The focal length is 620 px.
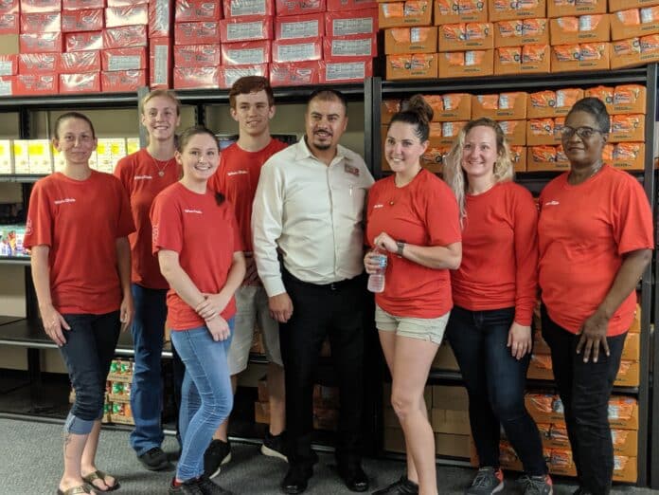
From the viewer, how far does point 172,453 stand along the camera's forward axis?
3289 mm

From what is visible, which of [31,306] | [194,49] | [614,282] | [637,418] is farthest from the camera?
[31,306]

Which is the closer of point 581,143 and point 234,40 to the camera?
point 581,143

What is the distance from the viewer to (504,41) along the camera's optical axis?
115 inches

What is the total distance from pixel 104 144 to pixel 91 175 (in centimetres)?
81

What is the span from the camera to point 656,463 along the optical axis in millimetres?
2873

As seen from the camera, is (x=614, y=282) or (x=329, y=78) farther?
(x=329, y=78)

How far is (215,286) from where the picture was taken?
2.49m

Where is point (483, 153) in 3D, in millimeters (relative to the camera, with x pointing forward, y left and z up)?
(2498, -618, 378)

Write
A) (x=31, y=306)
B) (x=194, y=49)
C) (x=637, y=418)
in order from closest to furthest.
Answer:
(x=637, y=418)
(x=194, y=49)
(x=31, y=306)

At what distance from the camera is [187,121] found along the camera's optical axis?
4.05 meters

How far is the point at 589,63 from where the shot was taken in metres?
2.83

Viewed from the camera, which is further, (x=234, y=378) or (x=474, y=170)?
(x=234, y=378)

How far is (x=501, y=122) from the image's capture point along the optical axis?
117 inches

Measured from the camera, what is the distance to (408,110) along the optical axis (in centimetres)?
253

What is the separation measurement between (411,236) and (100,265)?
1.34 m

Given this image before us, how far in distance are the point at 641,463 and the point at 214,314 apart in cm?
210

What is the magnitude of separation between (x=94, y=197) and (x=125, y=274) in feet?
1.24

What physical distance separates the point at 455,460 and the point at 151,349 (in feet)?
5.36

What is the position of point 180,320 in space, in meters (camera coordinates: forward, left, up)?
(2.46, 0.59, -0.29)

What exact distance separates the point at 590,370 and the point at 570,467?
2.67 feet

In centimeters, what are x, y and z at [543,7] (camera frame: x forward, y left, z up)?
(286, -99, 110)

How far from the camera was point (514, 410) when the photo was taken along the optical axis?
257 centimetres
